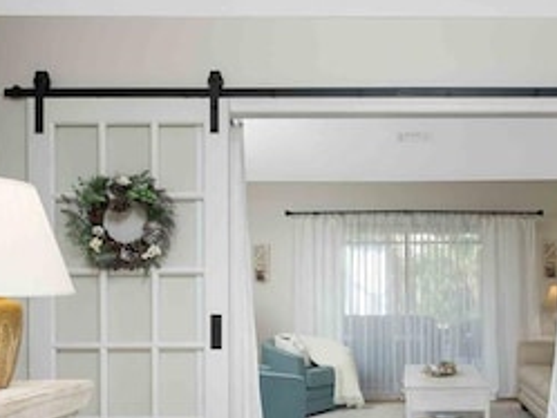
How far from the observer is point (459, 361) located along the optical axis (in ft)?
22.5

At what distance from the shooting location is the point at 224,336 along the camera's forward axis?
9.87ft

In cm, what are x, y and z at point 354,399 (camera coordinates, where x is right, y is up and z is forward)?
(77, -195, 631)

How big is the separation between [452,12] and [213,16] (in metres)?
1.08

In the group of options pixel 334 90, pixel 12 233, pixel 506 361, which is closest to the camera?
pixel 12 233

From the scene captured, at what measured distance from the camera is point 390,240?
7.32m

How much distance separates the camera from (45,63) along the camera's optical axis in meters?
3.33

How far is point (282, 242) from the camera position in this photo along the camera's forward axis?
7.61m

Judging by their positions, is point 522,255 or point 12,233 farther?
point 522,255

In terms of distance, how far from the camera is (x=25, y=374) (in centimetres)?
316

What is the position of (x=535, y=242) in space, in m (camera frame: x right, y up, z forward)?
(2.98, -0.36, 6.93)

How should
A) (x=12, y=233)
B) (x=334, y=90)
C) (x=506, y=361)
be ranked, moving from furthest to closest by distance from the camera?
1. (x=506, y=361)
2. (x=334, y=90)
3. (x=12, y=233)

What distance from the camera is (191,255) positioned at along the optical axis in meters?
3.09

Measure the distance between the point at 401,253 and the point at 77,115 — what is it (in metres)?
4.73

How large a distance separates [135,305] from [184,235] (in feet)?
1.29

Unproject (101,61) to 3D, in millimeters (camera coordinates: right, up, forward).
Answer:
(-740, 635, 3274)

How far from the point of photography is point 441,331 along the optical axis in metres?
7.00

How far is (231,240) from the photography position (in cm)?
309

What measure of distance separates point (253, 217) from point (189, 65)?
4.49 metres

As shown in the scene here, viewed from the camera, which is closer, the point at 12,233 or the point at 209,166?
the point at 12,233

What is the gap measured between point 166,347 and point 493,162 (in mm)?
4226

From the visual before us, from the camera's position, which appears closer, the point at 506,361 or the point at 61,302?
the point at 61,302

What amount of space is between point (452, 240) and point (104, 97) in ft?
16.0
